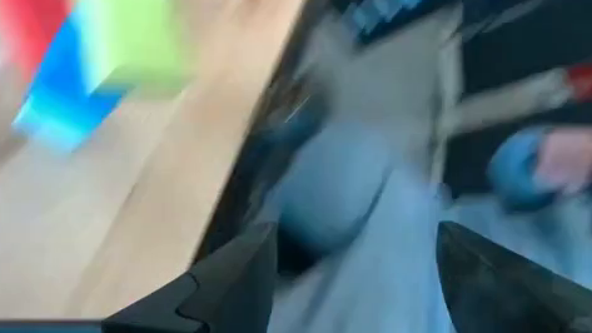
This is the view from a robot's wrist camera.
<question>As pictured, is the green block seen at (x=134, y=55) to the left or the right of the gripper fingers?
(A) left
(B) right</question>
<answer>A</answer>
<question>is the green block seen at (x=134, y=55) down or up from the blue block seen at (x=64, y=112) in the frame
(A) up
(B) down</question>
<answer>A</answer>
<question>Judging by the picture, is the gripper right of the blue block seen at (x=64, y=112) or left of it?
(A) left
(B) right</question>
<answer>B</answer>
